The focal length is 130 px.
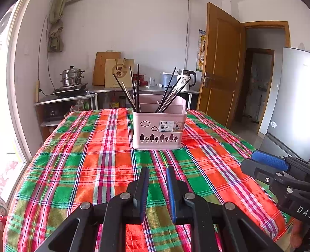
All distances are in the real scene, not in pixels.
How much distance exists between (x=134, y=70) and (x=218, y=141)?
56.63 inches

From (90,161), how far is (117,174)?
87 mm

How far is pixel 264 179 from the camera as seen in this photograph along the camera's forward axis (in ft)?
0.298

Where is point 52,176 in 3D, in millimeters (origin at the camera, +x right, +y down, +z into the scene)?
(-247, 113, 225)

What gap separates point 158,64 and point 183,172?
160.5cm

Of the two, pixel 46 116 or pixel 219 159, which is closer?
pixel 219 159

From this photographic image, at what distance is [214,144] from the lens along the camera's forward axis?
1.332 ft

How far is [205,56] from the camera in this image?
1.259m

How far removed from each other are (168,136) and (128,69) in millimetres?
1182

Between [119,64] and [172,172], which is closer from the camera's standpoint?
[172,172]

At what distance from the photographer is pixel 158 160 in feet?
1.078

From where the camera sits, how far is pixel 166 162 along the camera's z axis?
0.319 meters

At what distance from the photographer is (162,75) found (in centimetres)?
151.5

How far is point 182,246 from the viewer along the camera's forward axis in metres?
0.132

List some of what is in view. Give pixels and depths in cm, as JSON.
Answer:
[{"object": "table", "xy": [79, 179], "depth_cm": 23.8}, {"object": "pink basket", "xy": [159, 128], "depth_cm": 35.5}]

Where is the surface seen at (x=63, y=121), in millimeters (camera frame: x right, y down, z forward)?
(-424, -32, 504)

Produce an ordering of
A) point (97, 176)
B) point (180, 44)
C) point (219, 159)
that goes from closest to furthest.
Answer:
point (97, 176) → point (219, 159) → point (180, 44)

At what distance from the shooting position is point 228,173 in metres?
0.289
